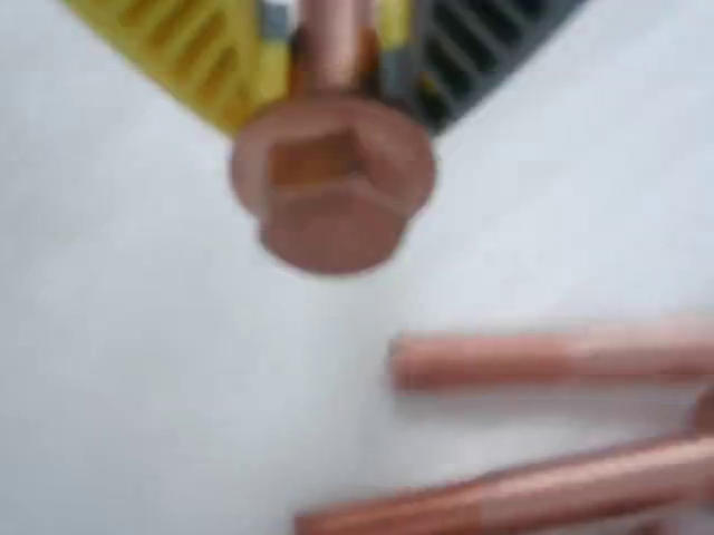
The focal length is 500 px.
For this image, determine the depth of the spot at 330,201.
From where the picture was taken, the spot at 330,201 is about 69 millimeters away.

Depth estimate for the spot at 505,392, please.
The spot at 505,392 lies at roughly 203 millimeters from the camera.

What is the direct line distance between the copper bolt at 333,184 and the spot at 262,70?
From the copper bolt at 333,184 to the spot at 262,70 it is 22 millimeters.

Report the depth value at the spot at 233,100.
The spot at 233,100 appears at a camera distance of 80 millimeters.

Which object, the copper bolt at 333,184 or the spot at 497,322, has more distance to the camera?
Of the copper bolt at 333,184 and the spot at 497,322, the more remote from the camera is the spot at 497,322.

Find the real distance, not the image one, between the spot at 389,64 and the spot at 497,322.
From the spot at 389,64 to the spot at 497,322 it is 139 millimeters.

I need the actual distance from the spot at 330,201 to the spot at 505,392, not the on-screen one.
Taking depth into account, the spot at 330,201 and the spot at 505,392 are 160 millimeters apart.

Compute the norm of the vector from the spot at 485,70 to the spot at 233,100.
The distance separating the spot at 485,70 and the spot at 233,100 is roughly 39 millimeters.

